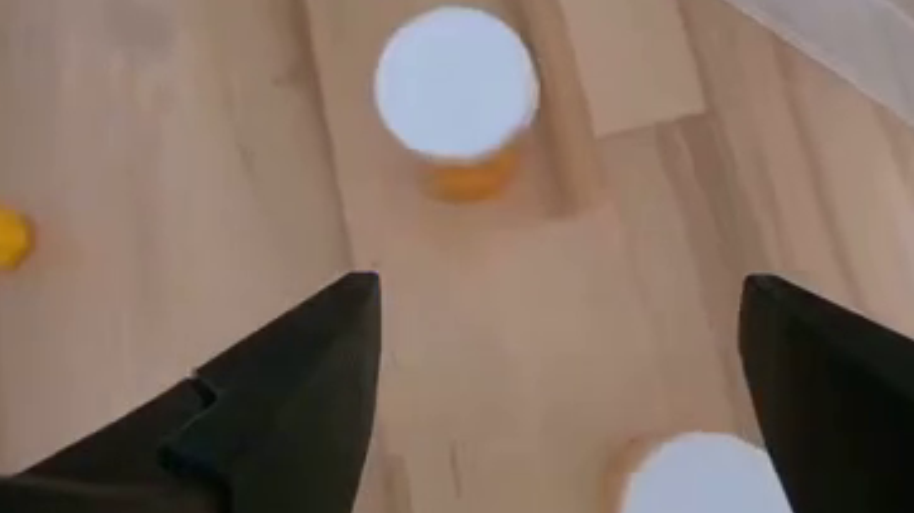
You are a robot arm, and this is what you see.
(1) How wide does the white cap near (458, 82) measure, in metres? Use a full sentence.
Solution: Side to side, the width of the white cap near (458, 82) is about 0.044 m.
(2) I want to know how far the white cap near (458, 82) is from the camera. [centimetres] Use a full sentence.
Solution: In this image, the depth of the white cap near (458, 82) is roughly 22.9 cm.
